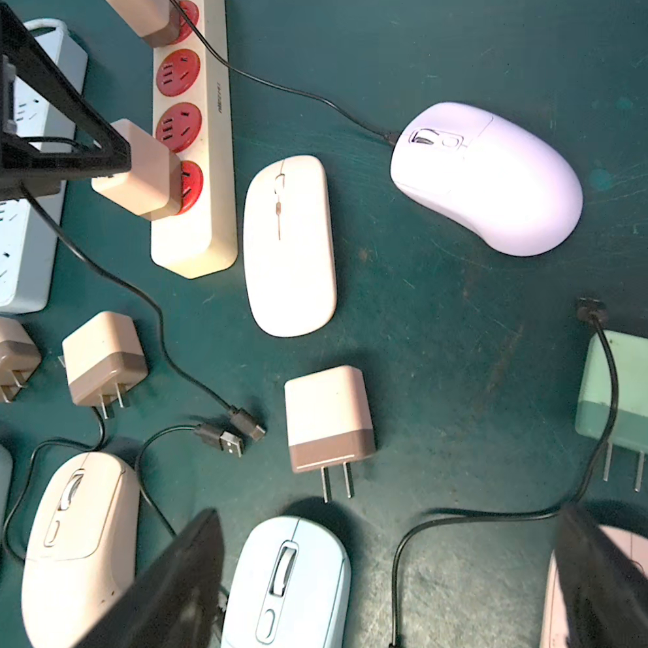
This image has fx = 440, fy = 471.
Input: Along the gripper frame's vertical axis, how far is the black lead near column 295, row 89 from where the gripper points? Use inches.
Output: For the arm to point straight at the black lead near column 295, row 89, its up/down shift in the tool frame is 2.8in up.
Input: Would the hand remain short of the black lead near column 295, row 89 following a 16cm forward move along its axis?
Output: yes
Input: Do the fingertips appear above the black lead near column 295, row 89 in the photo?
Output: No.
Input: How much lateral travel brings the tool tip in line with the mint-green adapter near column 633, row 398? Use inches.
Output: The left/right displacement of the mint-green adapter near column 633, row 398 relative to the tool tip is 4.4in right.
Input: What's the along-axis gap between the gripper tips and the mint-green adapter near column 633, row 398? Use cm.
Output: The forward offset of the mint-green adapter near column 633, row 398 from the gripper's fingertips along the approach axis is 9.4cm.
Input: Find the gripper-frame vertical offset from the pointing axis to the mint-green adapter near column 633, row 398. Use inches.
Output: In the tool frame, the vertical correction needed to align with the mint-green adapter near column 633, row 398 is 1.4in down.
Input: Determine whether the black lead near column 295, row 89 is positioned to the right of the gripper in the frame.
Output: no
